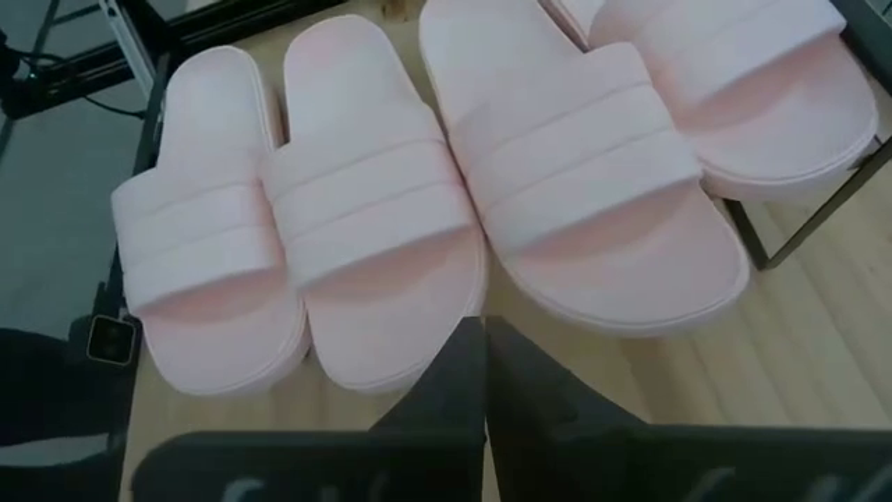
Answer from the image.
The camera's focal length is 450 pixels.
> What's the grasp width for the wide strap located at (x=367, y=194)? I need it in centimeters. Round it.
9 centimeters.
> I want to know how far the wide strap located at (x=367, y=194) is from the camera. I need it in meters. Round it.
0.21 meters.
